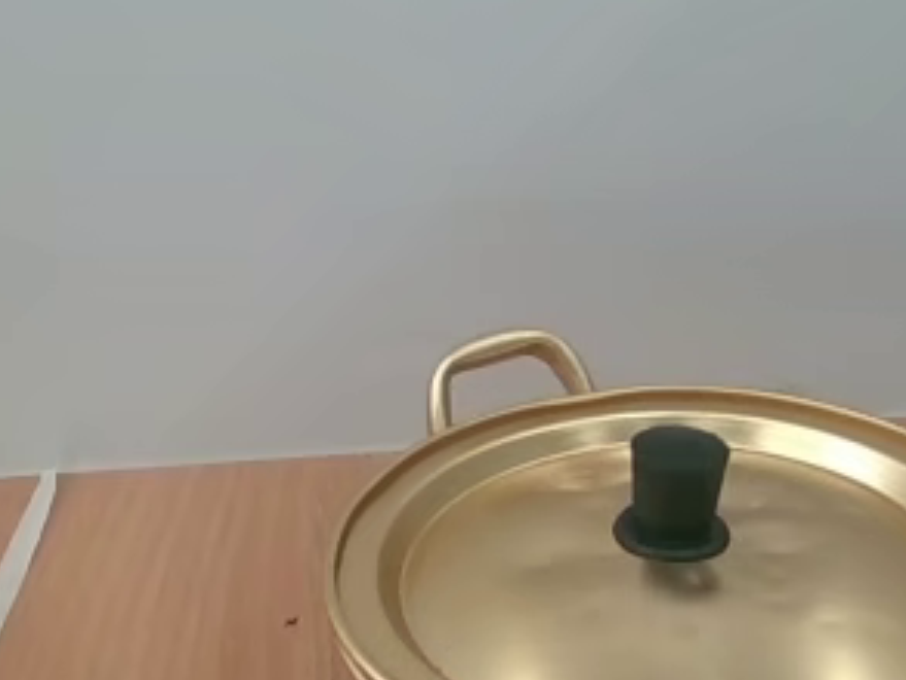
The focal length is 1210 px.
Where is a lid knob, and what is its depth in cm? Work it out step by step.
Pixel: (669, 523)
Endpoints: (670, 425), (670, 561)
Span in the image = 561 - 425 = 136 px
Physical span ~ 3.2 cm
Distance = focal length * physical span / span in the image = 1210 * 3.2 / 136 = 28.5 cm
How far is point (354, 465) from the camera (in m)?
0.495
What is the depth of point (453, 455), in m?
0.341
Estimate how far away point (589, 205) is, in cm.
45.7
